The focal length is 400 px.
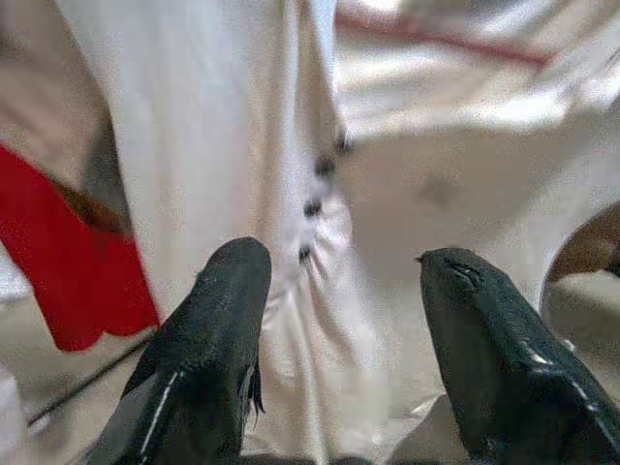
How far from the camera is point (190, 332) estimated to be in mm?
64

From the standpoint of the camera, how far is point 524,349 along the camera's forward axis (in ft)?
0.201

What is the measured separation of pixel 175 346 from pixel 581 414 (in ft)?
0.201

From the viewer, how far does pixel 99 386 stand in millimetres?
856

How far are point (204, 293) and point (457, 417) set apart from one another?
0.054 metres

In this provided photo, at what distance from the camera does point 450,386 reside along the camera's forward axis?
7.8 centimetres

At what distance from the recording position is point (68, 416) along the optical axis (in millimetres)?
836

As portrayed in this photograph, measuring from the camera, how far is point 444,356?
3.25 inches

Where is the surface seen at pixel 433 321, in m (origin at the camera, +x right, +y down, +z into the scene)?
(0.027, 0.019, 0.089)

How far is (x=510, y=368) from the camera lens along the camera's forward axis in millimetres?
60

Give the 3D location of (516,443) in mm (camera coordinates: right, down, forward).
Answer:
(32, 33, 62)

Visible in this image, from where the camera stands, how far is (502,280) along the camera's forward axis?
0.076 meters
